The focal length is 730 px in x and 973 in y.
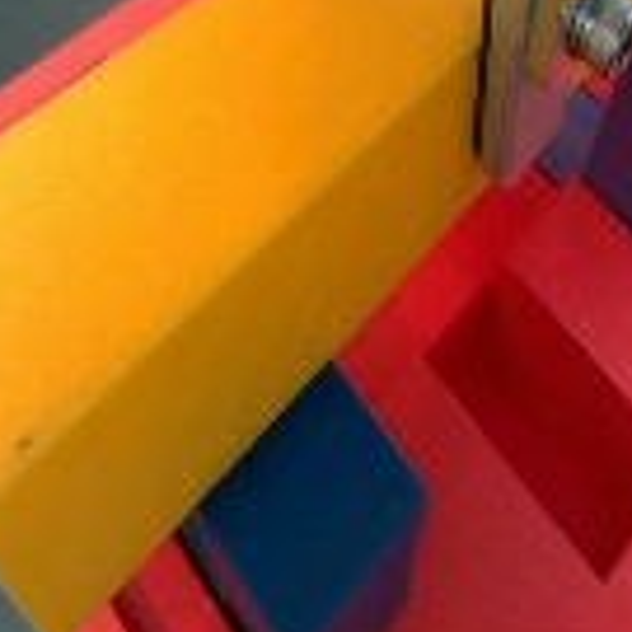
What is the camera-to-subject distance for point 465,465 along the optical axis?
7.16 inches

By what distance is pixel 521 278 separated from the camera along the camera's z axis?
20.1 cm

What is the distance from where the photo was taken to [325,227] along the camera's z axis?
4.13 inches

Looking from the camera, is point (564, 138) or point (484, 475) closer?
point (484, 475)

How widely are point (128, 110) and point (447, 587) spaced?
0.11 meters

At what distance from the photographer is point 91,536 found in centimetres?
10.0

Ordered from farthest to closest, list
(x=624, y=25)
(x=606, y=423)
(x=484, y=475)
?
(x=606, y=423)
(x=484, y=475)
(x=624, y=25)

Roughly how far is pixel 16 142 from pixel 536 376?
16.1cm

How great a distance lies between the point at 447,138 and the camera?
121 millimetres

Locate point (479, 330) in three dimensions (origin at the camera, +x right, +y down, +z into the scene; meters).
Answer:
(0.052, 0.003, 0.230)

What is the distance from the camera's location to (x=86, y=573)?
10.5 cm

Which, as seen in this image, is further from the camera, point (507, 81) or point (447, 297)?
point (447, 297)

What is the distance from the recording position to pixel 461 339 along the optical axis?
225 mm

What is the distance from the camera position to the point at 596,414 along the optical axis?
20.2cm

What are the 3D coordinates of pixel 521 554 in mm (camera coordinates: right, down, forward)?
(49, 42, 174)

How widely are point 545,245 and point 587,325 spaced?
0.02 metres

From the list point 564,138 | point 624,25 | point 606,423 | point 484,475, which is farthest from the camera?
point 564,138

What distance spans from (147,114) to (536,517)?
0.393 feet

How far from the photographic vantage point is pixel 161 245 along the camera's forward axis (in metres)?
0.10

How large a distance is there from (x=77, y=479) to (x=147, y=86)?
0.142ft

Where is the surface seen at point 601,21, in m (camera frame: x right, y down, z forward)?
(0.042, -0.032, 0.100)

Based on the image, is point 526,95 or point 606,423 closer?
point 526,95
